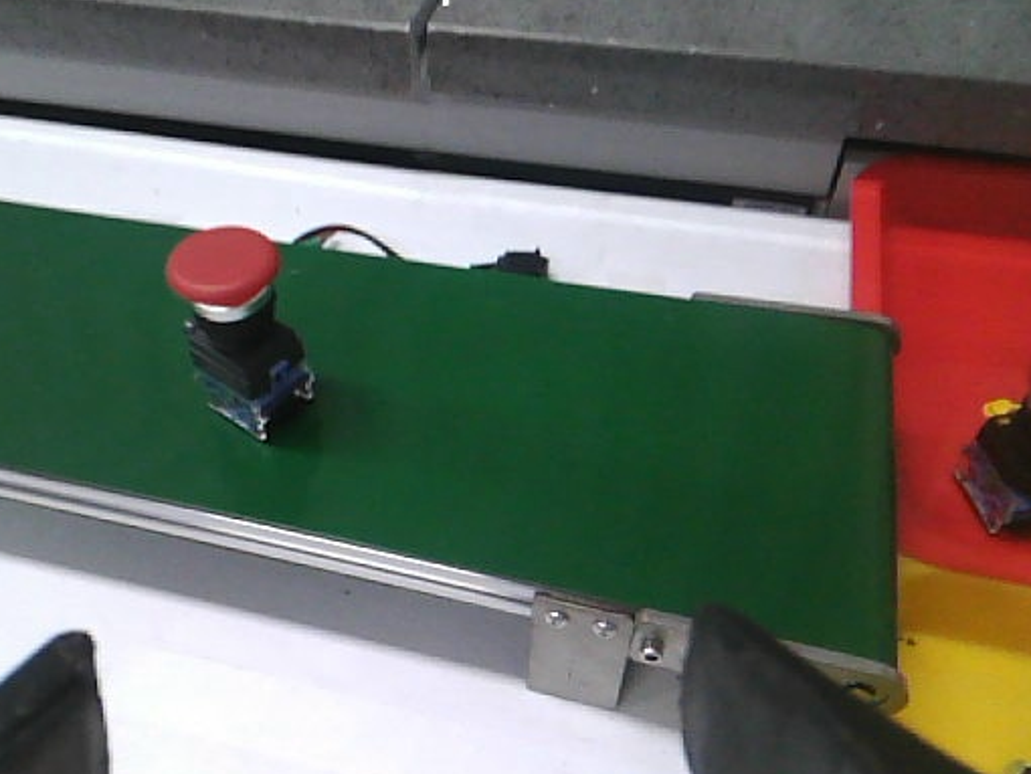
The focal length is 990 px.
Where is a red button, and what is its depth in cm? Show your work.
Pixel: (219, 265)
Opposite edges: (166, 266), (277, 266)
Size in pixels = 277 - 166 = 111 px
Physical size ~ 3.6 cm
Distance from the camera = focal length * physical size / size in pixels = 990 * 3.6 / 111 = 32.1 cm
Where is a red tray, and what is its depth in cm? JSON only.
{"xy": [943, 225], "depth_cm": 51.6}
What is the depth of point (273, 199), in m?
0.587
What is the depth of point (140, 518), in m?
0.372
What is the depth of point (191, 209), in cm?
58.6
